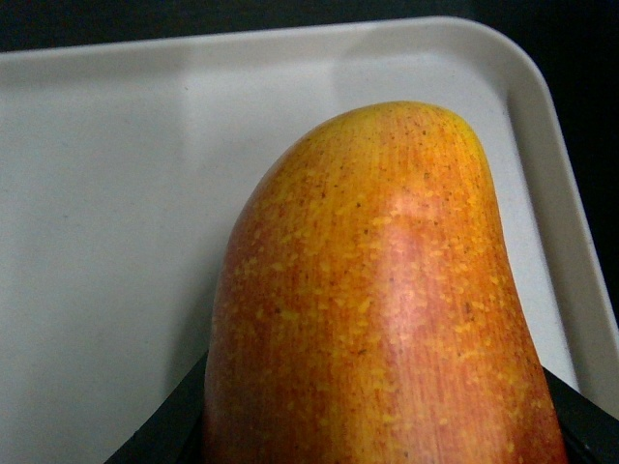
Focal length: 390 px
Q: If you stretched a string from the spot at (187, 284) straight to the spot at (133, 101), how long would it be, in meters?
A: About 0.066 m.
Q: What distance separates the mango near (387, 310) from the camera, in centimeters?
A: Estimated at 5.4 cm.
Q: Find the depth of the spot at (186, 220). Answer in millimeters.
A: The depth is 122 mm.
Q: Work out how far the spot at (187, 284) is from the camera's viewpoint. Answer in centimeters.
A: Estimated at 11.7 cm.
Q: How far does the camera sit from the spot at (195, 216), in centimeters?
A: The spot at (195, 216) sits about 12.2 cm away.
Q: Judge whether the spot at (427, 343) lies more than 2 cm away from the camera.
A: Yep
